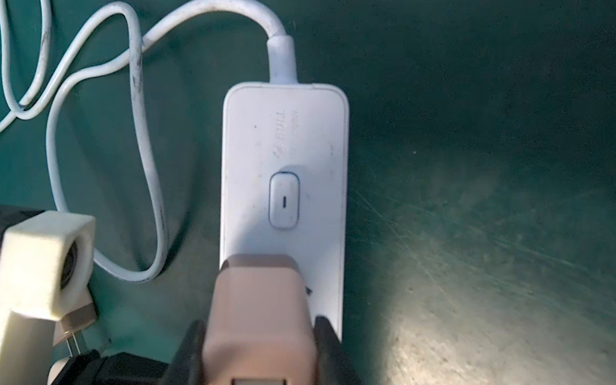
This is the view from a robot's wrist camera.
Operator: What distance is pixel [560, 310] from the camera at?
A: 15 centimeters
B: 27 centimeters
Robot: A
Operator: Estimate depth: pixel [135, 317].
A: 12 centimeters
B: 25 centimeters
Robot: B
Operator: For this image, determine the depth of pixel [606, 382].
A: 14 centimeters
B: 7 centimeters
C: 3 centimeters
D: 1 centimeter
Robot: A
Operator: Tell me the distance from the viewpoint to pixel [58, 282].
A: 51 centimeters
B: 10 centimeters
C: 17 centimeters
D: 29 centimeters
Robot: B
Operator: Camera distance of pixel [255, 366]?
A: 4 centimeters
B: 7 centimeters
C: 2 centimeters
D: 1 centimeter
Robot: B
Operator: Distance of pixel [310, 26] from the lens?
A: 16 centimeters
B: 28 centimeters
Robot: A
